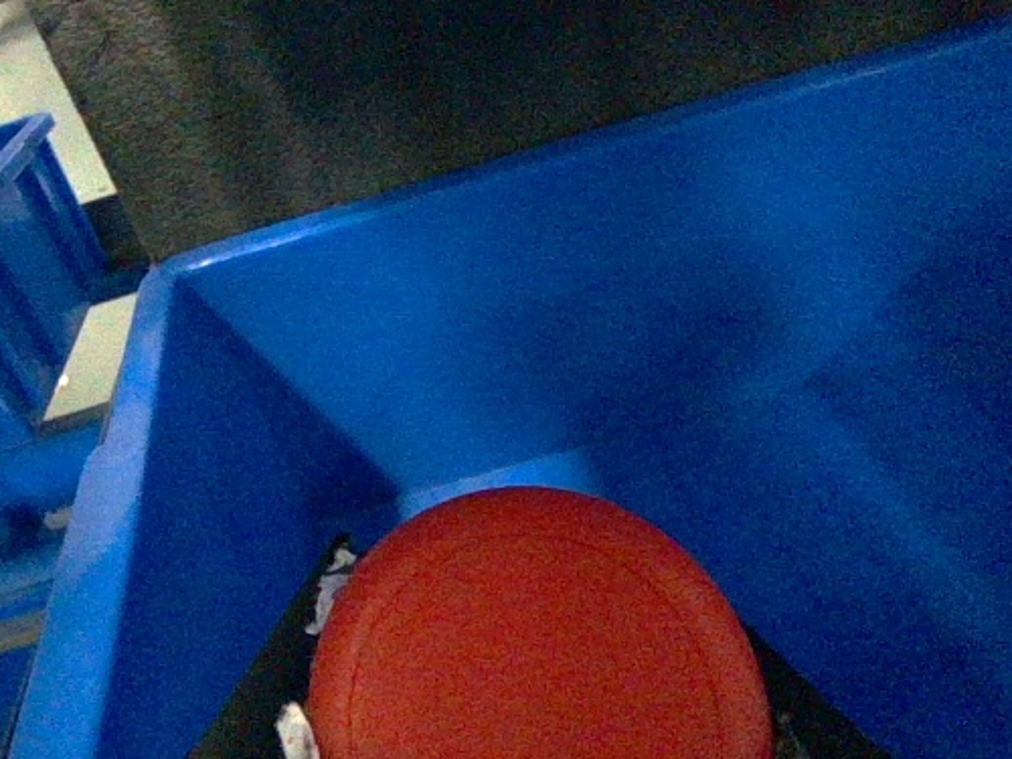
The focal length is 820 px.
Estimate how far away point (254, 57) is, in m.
0.312
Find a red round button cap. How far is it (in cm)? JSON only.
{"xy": [533, 672], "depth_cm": 6.7}
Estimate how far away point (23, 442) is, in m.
0.629
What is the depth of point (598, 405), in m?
0.418
